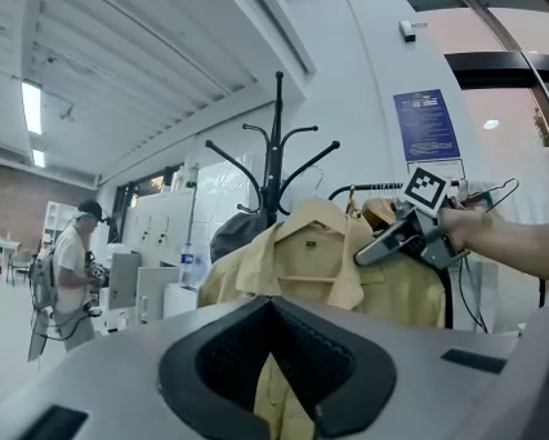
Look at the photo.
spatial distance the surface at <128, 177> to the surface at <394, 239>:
440 cm.
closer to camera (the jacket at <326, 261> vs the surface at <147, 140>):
The jacket at <326, 261>.
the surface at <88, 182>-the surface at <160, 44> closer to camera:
The surface at <160, 44>.
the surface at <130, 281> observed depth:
119 cm.
